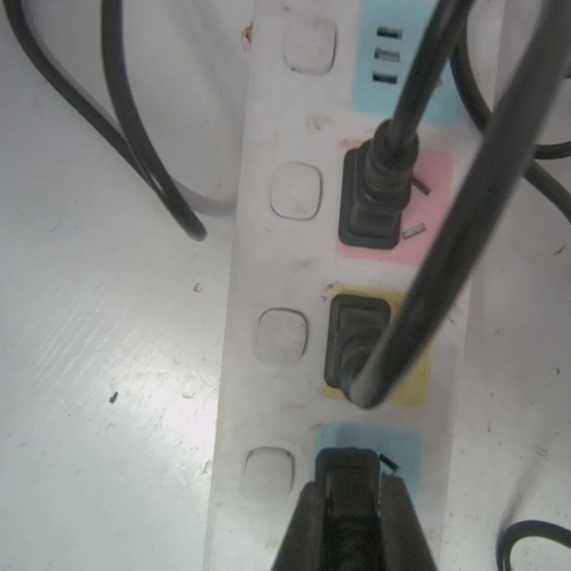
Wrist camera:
distance the black plug located at column 377, row 167 to the power strip located at column 342, row 14	61 mm
width across the button located at column 310, row 34	16 mm
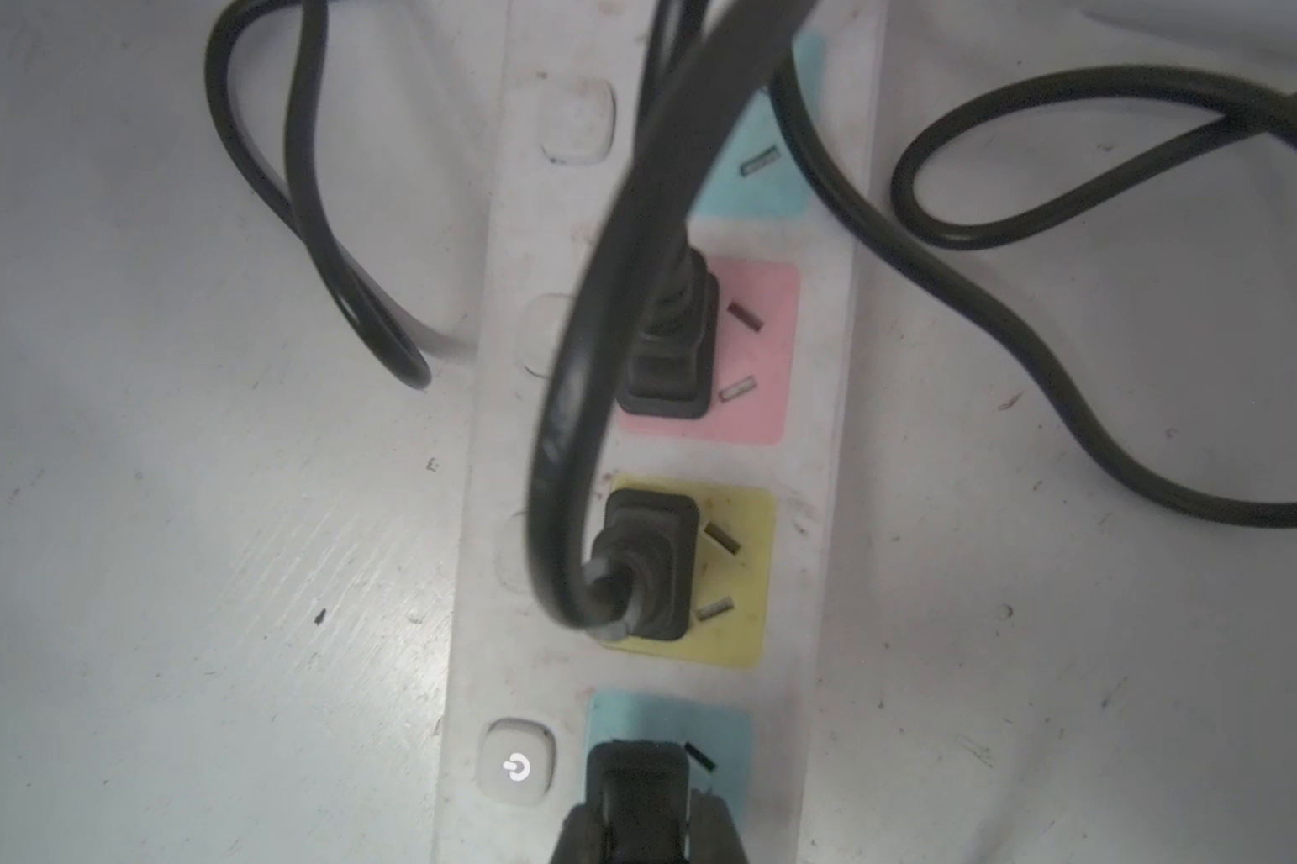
distance the button located at column 517, row 745 to the black plastic plug located at column 651, row 521	58 mm
